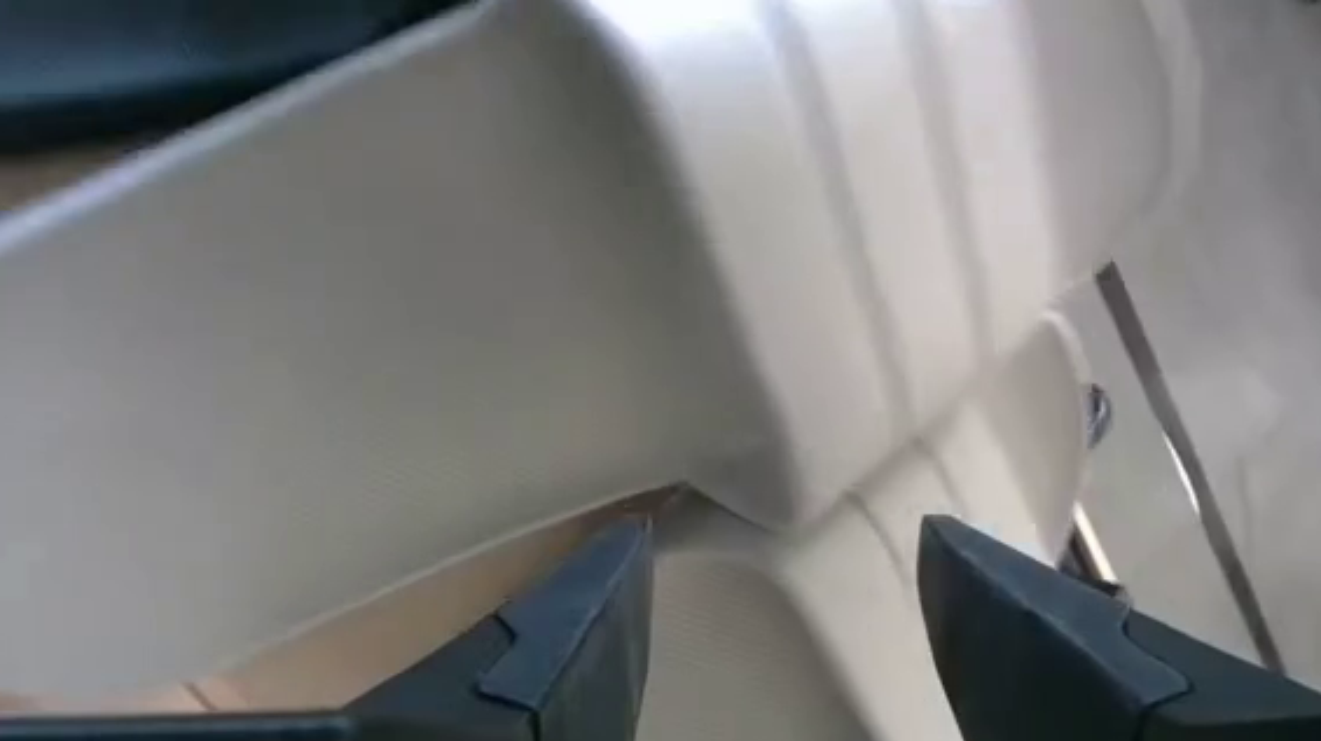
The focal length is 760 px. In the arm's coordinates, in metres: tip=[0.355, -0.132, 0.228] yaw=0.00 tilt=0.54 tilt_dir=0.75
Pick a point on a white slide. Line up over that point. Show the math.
White slide: pixel (457, 305)
Going straight down, the gripper lands at: (704, 516)
Gap right in the image: about -0.045 m
Gap up in the image: about 0.037 m
Image right, in the arm's axes = (cos(yaw), sin(yaw)) = (cos(0.00), sin(0.00)) = (1.000, 0.000)
Image up, in the arm's axes = (-sin(yaw), cos(yaw)) = (0.000, 1.000)
Move = gap right * image right + gap up * image up = -0.045 * (1.000, 0.000) + 0.037 * (0.000, 1.000) = (-0.045, 0.037) m
Goal = tip + move = (0.355, -0.132) + (-0.045, 0.037) = (0.310, -0.095) m
Length of the move = sqrt((-0.045)^2 + 0.037^2) = 0.058 m
Lined up before moving (within 0.02 m)? 0.058 >= 0.02, so no
